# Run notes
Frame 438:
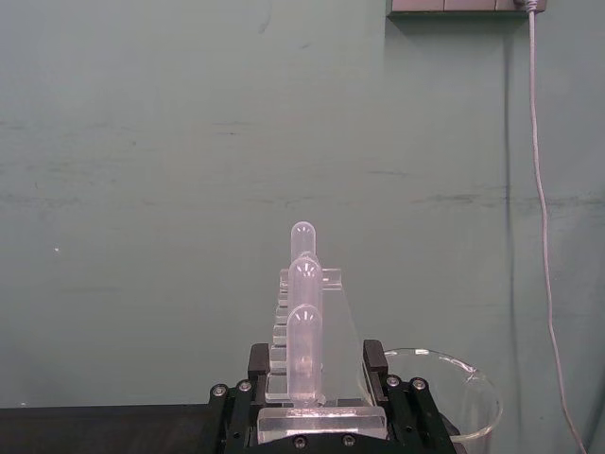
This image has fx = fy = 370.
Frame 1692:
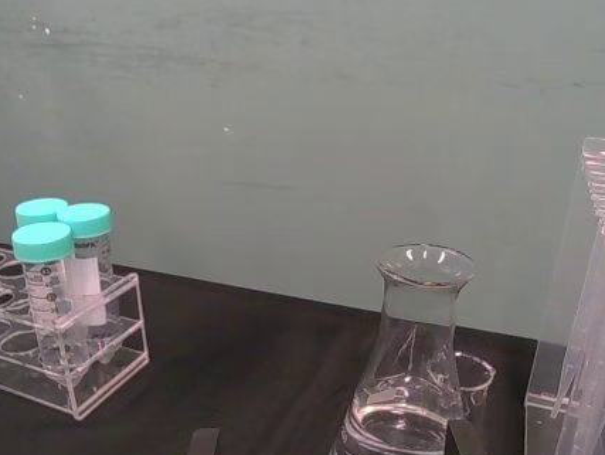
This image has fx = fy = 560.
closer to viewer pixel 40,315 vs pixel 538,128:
pixel 40,315
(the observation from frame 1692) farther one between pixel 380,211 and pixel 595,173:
pixel 380,211
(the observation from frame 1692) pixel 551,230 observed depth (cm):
77.7
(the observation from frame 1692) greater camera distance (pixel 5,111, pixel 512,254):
pixel 5,111
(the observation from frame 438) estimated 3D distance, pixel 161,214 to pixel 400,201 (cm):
45.4
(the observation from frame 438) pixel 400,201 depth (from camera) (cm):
70.4
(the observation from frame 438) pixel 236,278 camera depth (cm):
74.9
